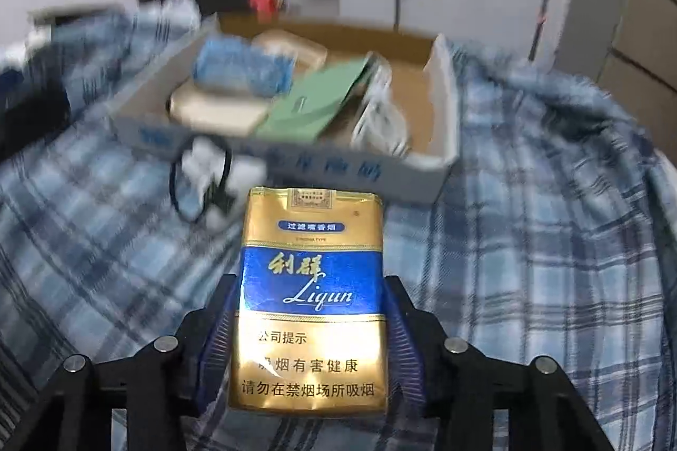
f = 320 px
> The cigarette pack at <310, 295>: how wide? I need it in inches.
approximately 1.9 inches
> Estimate the real-world distance between the cardboard box at <419, 168> and the cigarette pack at <310, 295>. I need it in inches.
approximately 3.8 inches
> Guess how far the cardboard box at <419, 168> is from the lens. I need it in inches.
approximately 6.5 inches
> i need the depth for the cigarette pack at <310, 295>
I need it in inches.
approximately 4.2 inches
